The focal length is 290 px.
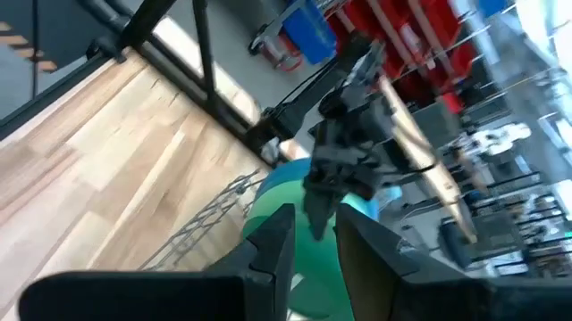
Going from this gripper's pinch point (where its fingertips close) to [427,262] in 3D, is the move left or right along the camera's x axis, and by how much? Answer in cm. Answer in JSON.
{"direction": "right", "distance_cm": 1.9}

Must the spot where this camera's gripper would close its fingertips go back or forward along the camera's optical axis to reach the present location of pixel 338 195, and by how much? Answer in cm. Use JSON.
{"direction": "forward", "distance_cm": 30.6}

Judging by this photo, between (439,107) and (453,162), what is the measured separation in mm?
685

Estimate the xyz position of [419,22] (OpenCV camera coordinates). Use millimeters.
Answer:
(1448, -1526, 3150)

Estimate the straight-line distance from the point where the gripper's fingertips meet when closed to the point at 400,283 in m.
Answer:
0.05

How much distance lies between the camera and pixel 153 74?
2.099 ft

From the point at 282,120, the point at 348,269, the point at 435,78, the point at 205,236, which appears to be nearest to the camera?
the point at 348,269

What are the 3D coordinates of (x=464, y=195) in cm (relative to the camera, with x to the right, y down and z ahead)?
(212.5, 40.5, 346.0)

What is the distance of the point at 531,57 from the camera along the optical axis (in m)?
4.02

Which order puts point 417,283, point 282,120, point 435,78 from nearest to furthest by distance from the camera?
1. point 417,283
2. point 282,120
3. point 435,78

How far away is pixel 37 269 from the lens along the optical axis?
1.217ft

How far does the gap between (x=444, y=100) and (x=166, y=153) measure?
3.07 metres

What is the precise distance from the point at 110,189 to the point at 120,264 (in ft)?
0.40

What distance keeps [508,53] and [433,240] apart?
2.89 metres

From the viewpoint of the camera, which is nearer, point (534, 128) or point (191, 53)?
point (191, 53)

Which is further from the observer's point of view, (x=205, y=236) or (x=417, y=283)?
(x=205, y=236)

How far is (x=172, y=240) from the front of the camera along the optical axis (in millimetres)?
522

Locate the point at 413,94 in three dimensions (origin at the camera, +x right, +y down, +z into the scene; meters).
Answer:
(1.685, -0.910, 3.864)

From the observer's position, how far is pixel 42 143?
1.411 feet

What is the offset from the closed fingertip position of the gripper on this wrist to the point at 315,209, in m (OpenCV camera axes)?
(0.030, 0.048, 0.302)

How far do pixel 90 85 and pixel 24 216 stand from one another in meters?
0.26

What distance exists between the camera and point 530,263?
4187 mm

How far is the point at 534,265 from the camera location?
416.4cm

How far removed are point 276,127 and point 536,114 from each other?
16.998ft

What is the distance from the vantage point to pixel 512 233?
2927 mm

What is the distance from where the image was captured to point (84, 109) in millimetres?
496

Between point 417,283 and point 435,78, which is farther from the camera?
point 435,78
